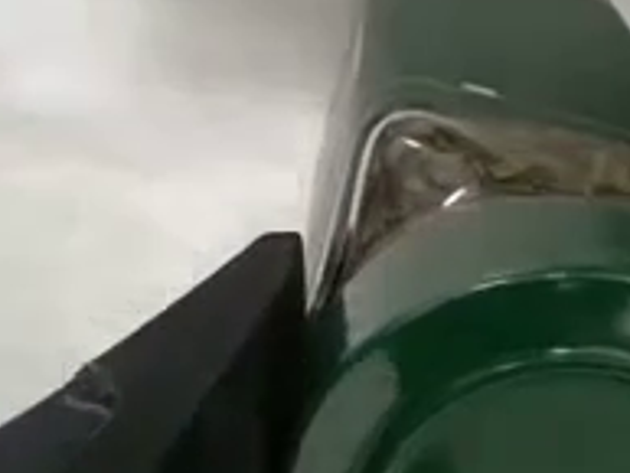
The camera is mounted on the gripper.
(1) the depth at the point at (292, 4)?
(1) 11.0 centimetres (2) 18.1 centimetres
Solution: 2
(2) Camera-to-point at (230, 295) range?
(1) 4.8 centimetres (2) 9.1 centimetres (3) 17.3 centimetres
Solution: 2
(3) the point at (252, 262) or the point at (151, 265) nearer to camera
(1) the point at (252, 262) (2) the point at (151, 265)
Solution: 1
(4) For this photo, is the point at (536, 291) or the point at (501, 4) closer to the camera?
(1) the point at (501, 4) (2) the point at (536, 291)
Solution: 2
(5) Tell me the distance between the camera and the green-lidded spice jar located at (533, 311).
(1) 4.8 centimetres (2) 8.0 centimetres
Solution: 2
